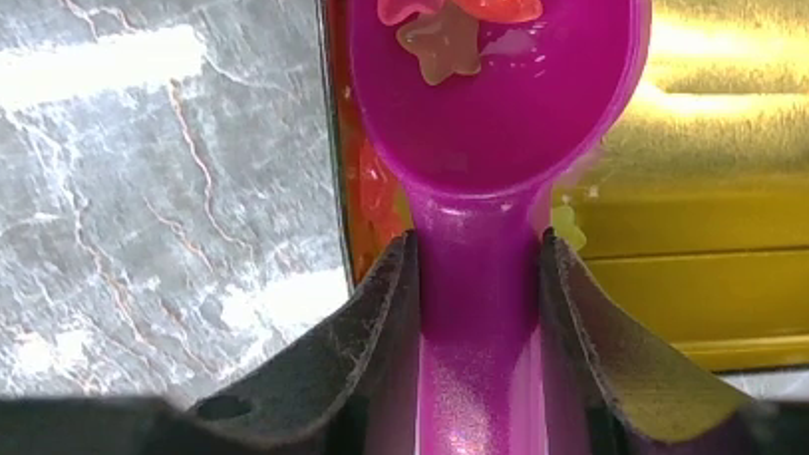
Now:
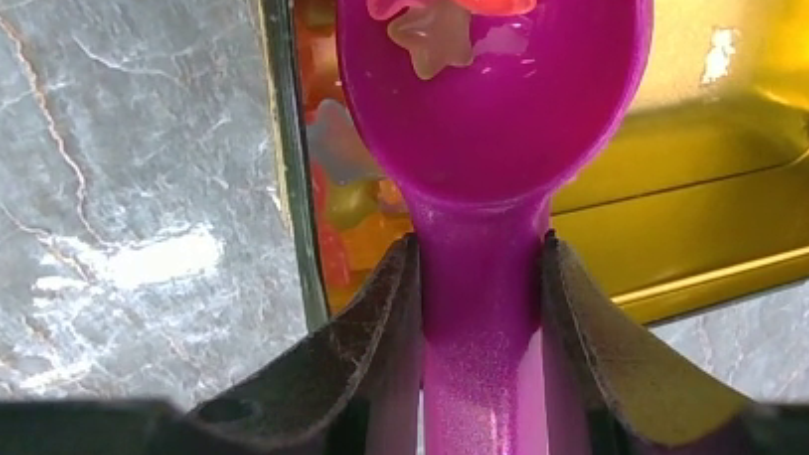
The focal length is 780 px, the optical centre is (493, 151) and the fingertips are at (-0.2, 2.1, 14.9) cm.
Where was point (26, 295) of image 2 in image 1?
[162, 279]
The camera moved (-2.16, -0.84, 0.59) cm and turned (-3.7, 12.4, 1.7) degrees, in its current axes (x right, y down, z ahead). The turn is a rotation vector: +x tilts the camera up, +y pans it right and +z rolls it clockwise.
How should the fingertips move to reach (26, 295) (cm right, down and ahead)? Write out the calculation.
Same point in image 1: (162, 279)
Lens distortion: small
Without the rotation = (162, 279) rotated by (3.7, -12.4, -1.7) degrees = (-53, 254)
Disparity in x = -53 − 26 = -79 px
Pixels from centre = -53 − 493 = -546 px
Depth = (focal length × move right − pixels from centre × move ahead) ÷ disparity = (780 × (-2.16) − (-546) × 0.59) ÷ (-79) = (-1684.8 − (-322.14)) ÷ (-79) = -1362.66 ÷ (-79) = 17.2 cm
Right of the camera = (x − centre x) × depth ÷ focal length = (26 − 493) × 17.2 ÷ 780 = -10.3 cm
Down from the camera = (y − centre y) × depth ÷ focal length = (295 − 151) × 17.2 ÷ 780 = 3.2 cm
Offset = (right, down, depth) − fingertips = (-10.3, 3.2, 17.2) − (-0.2, 2.1, 14.9) = (-10.1, 1.1, 2.3) cm
If I closed now, would that point be between the fingertips? no
